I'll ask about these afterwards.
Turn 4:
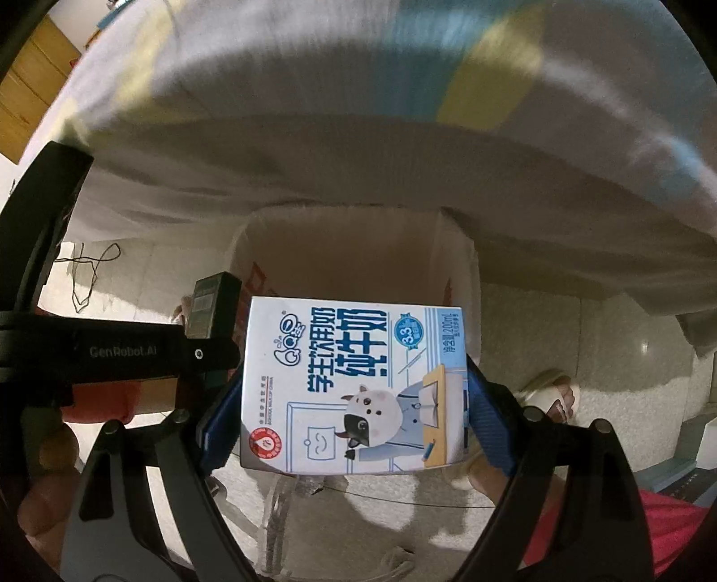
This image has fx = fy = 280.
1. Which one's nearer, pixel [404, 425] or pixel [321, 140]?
pixel [404, 425]
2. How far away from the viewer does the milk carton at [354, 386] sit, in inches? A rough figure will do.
3 in or so.
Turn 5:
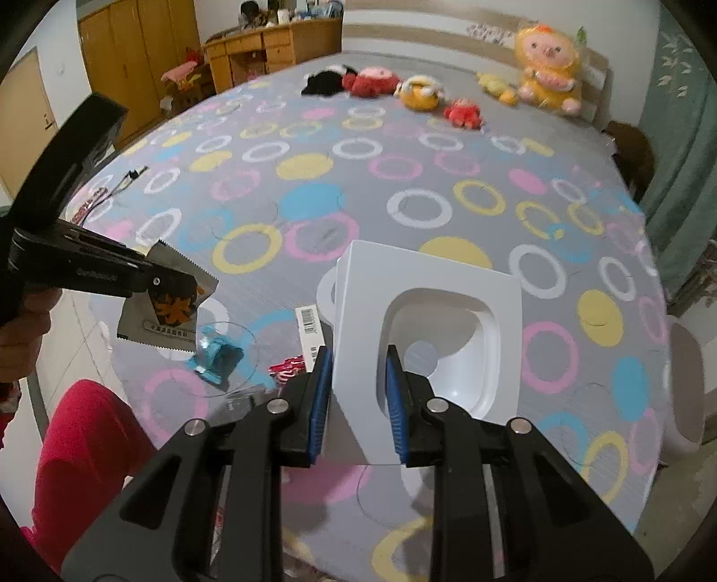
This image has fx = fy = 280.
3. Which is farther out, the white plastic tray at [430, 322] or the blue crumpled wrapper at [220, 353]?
The blue crumpled wrapper is the farther one.
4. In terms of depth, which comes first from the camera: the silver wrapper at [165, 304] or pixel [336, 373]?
Pixel [336, 373], it seems.
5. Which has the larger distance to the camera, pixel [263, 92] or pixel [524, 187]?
pixel [263, 92]
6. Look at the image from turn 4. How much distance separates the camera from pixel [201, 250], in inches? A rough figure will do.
Looks like 21 in.
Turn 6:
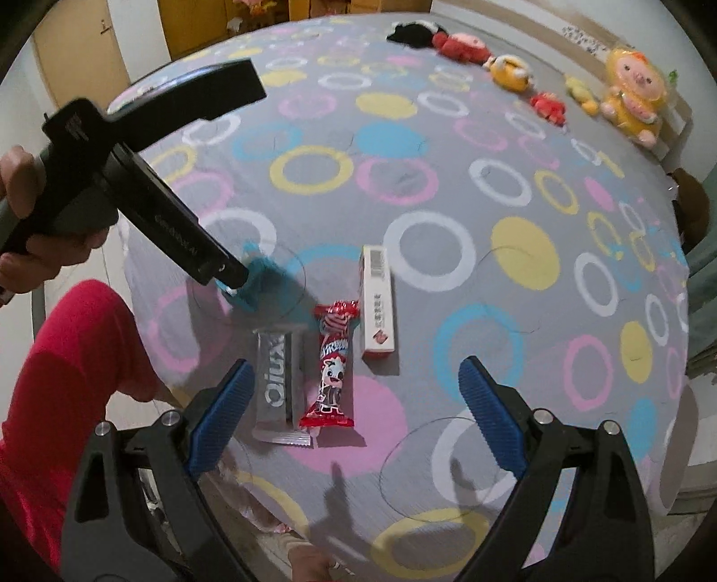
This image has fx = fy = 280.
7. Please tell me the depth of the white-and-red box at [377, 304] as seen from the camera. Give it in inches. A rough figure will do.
Its depth is about 9 in.
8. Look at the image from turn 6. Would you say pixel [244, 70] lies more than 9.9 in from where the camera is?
No.
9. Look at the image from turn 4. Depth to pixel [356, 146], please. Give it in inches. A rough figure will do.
Roughly 6 in.
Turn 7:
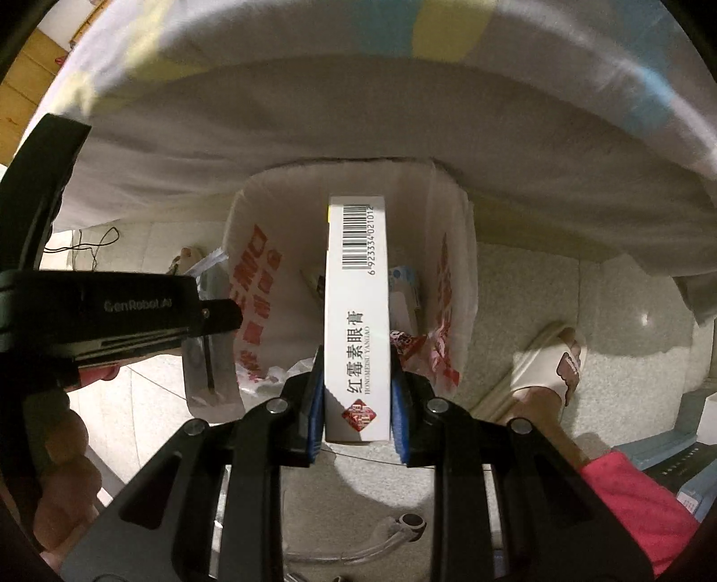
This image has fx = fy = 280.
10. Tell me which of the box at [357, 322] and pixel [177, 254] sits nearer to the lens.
Looks like the box at [357, 322].
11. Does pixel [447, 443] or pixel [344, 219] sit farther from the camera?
The more distant is pixel [344, 219].
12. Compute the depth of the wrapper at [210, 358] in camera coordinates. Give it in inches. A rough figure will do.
Estimated at 5 in.
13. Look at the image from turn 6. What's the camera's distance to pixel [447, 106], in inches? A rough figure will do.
It's about 18 in away.
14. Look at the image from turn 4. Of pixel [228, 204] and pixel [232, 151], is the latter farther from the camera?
No.
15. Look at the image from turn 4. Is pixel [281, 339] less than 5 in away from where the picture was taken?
Yes.
